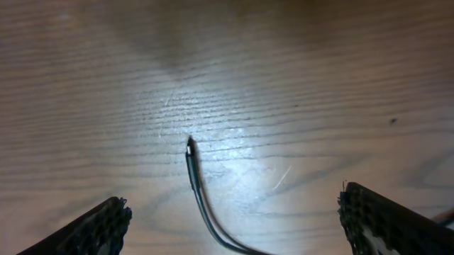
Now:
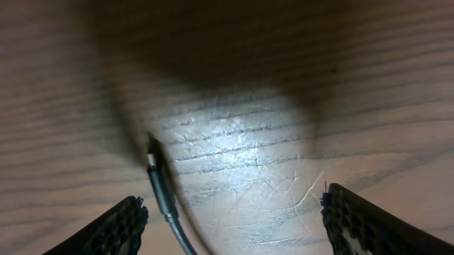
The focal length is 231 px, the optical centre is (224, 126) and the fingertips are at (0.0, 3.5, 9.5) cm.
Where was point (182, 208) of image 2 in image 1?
[201, 184]
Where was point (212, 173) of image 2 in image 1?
[222, 161]
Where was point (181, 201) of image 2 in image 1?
[201, 180]
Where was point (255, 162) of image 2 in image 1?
[249, 156]
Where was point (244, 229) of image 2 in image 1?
[239, 203]
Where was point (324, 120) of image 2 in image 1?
[291, 133]
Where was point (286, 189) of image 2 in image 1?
[267, 176]
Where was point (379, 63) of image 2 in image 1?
[321, 103]
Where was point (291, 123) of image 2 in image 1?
[272, 134]
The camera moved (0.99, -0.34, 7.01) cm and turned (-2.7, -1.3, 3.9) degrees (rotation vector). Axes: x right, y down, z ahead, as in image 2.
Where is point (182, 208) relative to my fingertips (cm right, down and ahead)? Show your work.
Same point in image 1: (201, 184)
Lens distortion: small
With the camera's turn undone = (201, 184) rotated by (2.7, 1.3, -3.9) degrees = (210, 174)
Shift in y = 174 − 208 = -34 px
Pixels from centre = 174 − 126 = 48 px
Depth = (focal length × move down − pixels from centre × move ahead) / shift = (231 × (-0.34) − 48 × 7.01) / (-34) = (-78.54 − 336.48) / (-34) = -415.02 / (-34) = 12.2 cm
Right of the camera = (x − centre x) × depth / focal length = (182 − 224) × 12.2 / 231 = -2.2 cm
Down from the camera = (y − centre y) × depth / focal length = (208 − 126) × 12.2 / 231 = 4.3 cm
From the fingertips = (right, down, depth) − fingertips = (-2.2, 4.3, 12.2) − (0.0, 3.5, 9.5) = (-2.2, 0.8, 2.7) cm
Would closing now pinch that exact spot? no
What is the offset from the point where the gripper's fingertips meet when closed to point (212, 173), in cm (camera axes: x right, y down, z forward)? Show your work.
Same point in image 1: (222, 161)
Lens distortion: small
With the camera's turn undone = (222, 161) rotated by (2.7, 1.3, -3.9) degrees = (229, 150)
Shift in y = 150 − 173 = -23 px
Pixels from centre = 150 − 126 = 24 px
Depth = (focal length × move down − pixels from centre × move ahead) / shift = (231 × (-0.34) − 24 × 7.01) / (-23) = (-78.54 − 168.24) / (-23) = -246.78 / (-23) = 10.7 cm
Right of the camera = (x − centre x) × depth / focal length = (212 − 224) × 10.7 / 231 = -0.6 cm
Down from the camera = (y − centre y) × depth / focal length = (173 − 126) × 10.7 / 231 = 2.2 cm
From the fingertips = (right, down, depth) − fingertips = (-0.6, 2.2, 10.7) − (0.0, 3.5, 9.5) = (-0.6, -1.3, 1.2) cm
Would closing now pinch that exact spot? no
